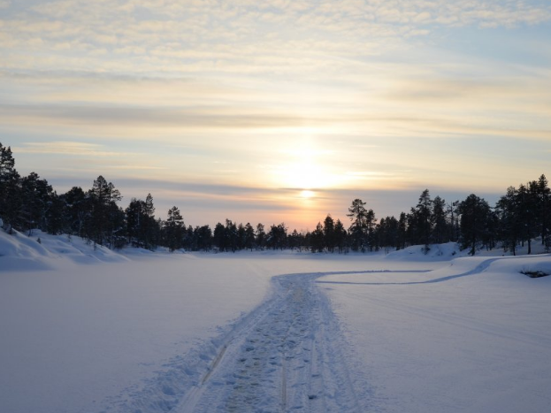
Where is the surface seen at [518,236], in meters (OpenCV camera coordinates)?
(47.46, 5.87, 76.59)

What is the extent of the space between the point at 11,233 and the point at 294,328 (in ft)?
167

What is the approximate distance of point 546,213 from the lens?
70757 mm

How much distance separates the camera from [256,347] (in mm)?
12072

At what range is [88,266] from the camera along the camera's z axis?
5282cm

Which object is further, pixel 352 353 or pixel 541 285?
pixel 541 285

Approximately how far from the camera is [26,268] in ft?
137

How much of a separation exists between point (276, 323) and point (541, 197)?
71.4 meters

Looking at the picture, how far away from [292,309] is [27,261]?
35.6 metres

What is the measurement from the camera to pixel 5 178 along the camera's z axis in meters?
64.0

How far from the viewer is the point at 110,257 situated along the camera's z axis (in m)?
68.9

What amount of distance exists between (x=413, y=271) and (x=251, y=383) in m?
43.5

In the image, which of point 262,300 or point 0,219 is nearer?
point 262,300

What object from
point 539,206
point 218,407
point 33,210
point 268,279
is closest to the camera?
point 218,407

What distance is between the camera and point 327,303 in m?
21.7

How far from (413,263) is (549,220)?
26.8m

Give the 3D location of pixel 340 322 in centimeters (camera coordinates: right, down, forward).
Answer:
(263, 464, 1608)

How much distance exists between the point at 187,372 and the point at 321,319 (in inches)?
327

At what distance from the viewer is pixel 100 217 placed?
81083 mm

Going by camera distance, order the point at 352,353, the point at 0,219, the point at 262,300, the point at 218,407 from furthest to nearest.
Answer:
1. the point at 0,219
2. the point at 262,300
3. the point at 352,353
4. the point at 218,407

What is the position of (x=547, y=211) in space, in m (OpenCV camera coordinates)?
(48.89, 0.96, 70.20)

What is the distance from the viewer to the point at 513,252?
71532 millimetres

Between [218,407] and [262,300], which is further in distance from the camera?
[262,300]
